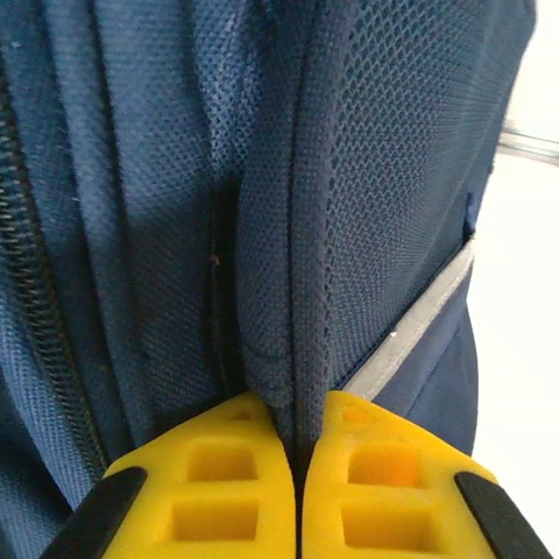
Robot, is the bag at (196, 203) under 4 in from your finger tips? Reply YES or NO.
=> YES
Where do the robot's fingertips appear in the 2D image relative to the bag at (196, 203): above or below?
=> below
